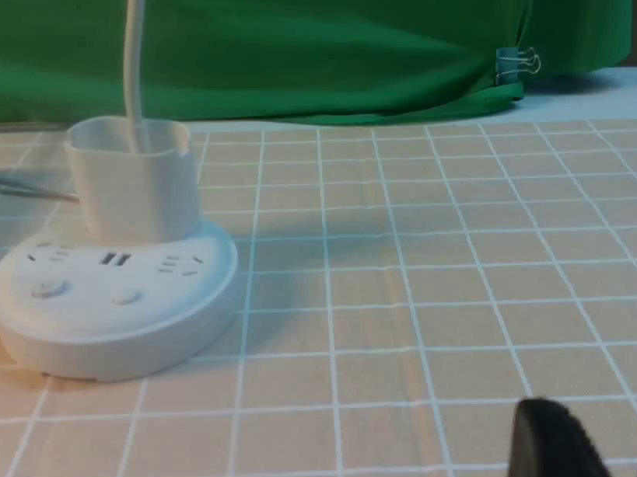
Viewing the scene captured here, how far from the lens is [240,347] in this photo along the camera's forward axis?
1.240ft

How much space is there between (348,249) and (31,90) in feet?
1.102

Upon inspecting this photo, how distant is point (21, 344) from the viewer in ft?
1.165

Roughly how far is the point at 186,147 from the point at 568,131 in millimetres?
359

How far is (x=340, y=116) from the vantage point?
63.3 centimetres

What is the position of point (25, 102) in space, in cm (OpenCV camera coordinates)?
(-25.2, -11.6, 61.8)

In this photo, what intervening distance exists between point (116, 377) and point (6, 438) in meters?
0.056

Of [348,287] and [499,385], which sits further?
[348,287]

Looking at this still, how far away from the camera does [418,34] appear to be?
62.3 cm

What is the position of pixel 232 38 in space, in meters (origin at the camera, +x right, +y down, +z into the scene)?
(-0.073, -0.171, 0.611)

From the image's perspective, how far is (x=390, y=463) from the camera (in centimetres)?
30.9

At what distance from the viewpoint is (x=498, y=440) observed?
0.319 meters

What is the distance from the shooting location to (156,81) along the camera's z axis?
0.627 meters

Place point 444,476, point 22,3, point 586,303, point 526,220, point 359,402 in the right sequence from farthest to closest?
point 22,3
point 526,220
point 586,303
point 359,402
point 444,476

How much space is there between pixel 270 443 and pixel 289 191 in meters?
0.243

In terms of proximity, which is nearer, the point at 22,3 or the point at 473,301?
the point at 473,301

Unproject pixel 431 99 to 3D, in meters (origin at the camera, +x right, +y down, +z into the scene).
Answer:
(0.102, -0.127, 0.642)

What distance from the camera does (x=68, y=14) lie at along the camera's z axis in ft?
1.952

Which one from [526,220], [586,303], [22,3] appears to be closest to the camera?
[586,303]

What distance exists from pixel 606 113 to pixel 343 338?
1.287ft

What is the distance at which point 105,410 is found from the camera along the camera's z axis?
34.0 cm

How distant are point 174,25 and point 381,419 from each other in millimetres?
407
